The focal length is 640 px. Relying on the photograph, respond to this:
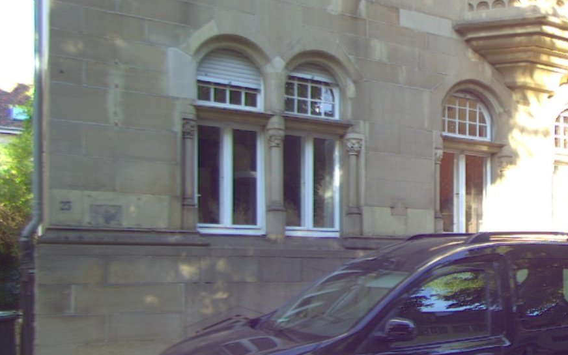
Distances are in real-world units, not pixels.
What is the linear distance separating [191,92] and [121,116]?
89 cm

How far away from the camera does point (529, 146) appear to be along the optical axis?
8896 millimetres

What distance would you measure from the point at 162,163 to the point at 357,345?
12.1 feet

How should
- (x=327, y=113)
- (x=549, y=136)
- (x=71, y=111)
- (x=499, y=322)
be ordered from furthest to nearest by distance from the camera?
(x=549, y=136) → (x=327, y=113) → (x=71, y=111) → (x=499, y=322)

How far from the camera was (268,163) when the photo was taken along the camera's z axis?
754 cm

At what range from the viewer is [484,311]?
438 centimetres

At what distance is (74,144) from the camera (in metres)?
6.84

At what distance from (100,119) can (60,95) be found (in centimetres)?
40

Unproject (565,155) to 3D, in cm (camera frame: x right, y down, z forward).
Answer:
(425, -36, 925)

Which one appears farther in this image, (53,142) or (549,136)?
(549,136)

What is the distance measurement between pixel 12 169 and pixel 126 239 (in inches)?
409

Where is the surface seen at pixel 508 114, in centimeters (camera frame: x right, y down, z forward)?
(319, -88, 891)

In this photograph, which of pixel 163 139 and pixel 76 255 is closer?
pixel 76 255

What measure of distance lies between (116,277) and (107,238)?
1.24 ft

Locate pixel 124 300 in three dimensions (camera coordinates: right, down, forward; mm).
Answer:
(-1552, 1189, 6675)

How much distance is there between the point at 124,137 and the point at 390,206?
10.3ft

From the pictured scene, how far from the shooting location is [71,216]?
671cm

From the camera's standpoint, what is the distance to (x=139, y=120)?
6.99 metres

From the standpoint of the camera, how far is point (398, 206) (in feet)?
26.1

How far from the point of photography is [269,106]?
7.57 m

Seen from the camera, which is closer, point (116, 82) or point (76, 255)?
point (76, 255)

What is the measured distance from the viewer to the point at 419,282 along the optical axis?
4263mm

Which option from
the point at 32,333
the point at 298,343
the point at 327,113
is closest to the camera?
the point at 298,343
